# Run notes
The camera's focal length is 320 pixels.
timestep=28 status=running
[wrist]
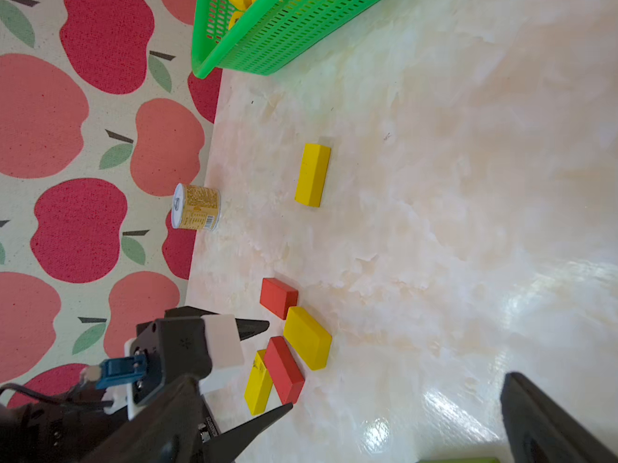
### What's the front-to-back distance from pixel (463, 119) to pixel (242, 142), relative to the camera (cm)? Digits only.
33.7

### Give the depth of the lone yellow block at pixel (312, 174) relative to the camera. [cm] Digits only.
32.9

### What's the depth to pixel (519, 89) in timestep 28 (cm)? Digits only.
17.4

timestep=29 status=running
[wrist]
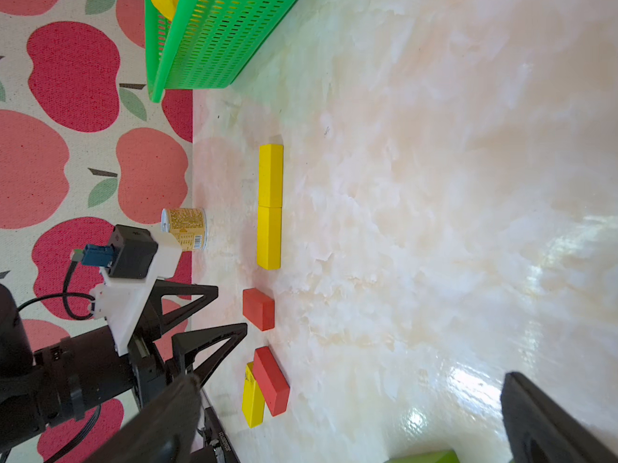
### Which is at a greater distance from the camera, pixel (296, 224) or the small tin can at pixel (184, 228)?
small tin can at pixel (184, 228)

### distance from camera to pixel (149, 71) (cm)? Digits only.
46.3

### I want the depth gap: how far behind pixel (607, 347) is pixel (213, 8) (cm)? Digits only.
17.0

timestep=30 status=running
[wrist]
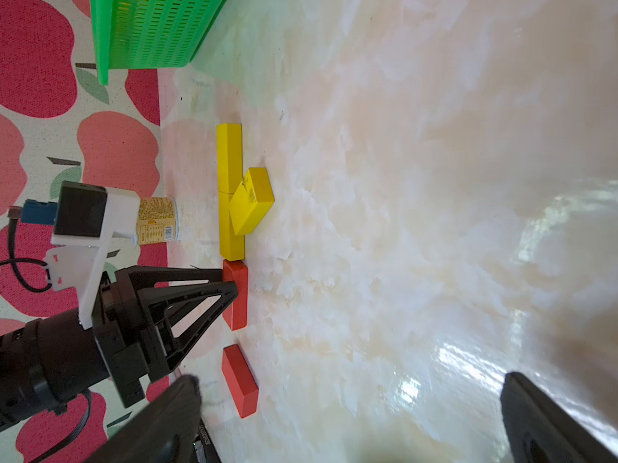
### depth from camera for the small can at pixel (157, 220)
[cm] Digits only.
56.5

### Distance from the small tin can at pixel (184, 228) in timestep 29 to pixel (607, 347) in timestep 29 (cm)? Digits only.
58.1

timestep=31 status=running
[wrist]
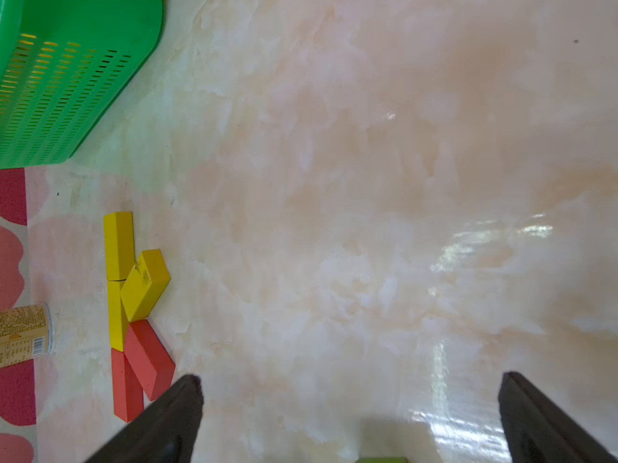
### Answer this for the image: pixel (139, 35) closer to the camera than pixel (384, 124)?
No

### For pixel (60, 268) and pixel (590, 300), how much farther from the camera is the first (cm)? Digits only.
38.7

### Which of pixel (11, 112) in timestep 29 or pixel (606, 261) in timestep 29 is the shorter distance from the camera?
pixel (606, 261) in timestep 29

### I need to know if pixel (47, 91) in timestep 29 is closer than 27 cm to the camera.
No

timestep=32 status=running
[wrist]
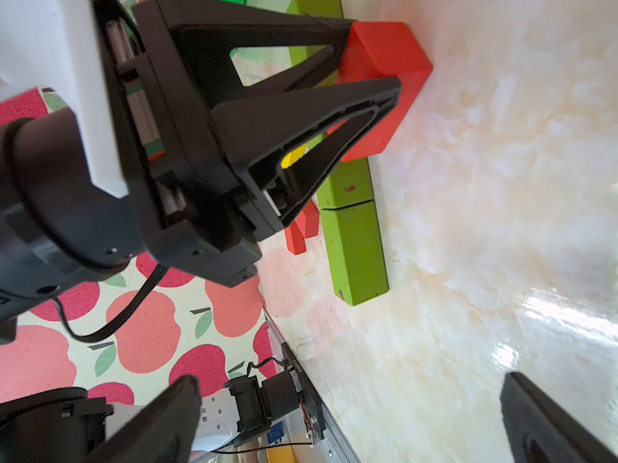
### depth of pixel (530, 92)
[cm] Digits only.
9.7

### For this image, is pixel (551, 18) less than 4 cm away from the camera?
No

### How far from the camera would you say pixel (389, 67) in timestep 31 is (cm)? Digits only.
14.4

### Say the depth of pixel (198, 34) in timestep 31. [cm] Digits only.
24.8

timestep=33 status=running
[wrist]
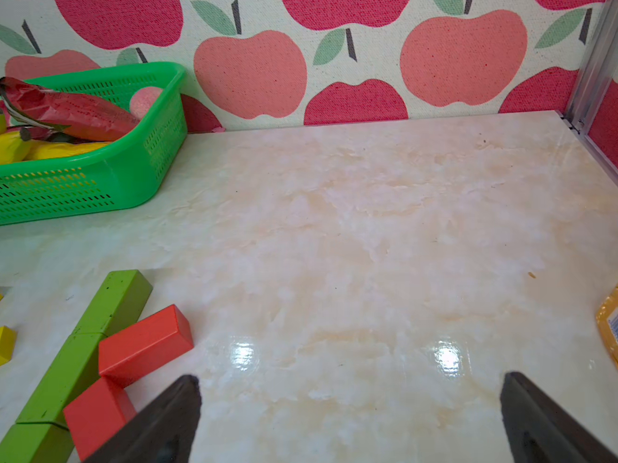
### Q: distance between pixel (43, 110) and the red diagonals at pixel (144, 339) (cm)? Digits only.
31.0

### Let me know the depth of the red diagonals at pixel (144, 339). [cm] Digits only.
28.2

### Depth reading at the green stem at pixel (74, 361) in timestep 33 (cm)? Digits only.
28.0

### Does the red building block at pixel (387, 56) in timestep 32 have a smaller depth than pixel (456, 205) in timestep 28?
Yes

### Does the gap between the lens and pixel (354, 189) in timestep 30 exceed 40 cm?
No

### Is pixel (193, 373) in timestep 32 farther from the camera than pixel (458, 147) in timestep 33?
Yes

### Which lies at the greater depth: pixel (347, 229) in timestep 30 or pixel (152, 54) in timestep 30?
pixel (152, 54) in timestep 30

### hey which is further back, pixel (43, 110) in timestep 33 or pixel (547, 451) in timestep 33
pixel (43, 110) in timestep 33

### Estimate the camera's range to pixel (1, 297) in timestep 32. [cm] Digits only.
11.7

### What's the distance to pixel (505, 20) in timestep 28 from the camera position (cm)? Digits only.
18.3

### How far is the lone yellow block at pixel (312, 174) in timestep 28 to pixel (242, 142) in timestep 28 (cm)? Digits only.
25.5

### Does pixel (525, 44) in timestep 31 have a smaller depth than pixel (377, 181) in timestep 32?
Yes

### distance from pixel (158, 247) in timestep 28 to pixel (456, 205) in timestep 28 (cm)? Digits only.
69.5

